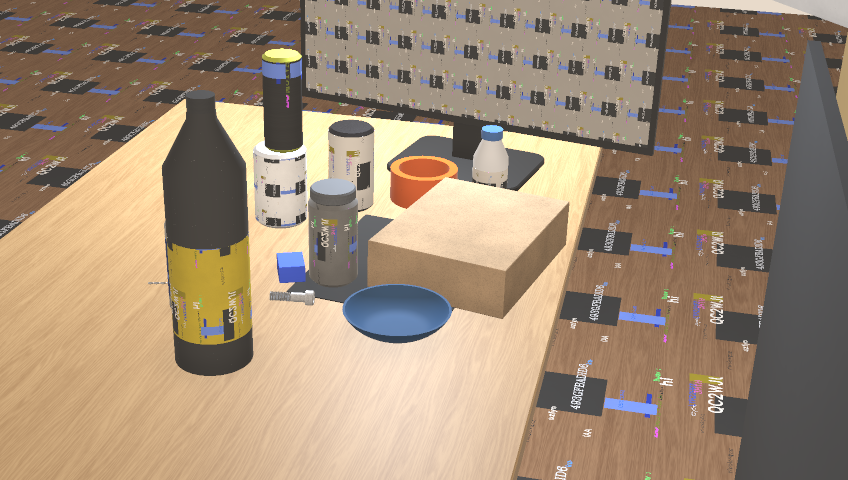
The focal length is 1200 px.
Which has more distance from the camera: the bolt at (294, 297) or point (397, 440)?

the bolt at (294, 297)

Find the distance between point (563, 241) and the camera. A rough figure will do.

about 1.6 meters

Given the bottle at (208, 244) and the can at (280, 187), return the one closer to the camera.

the bottle

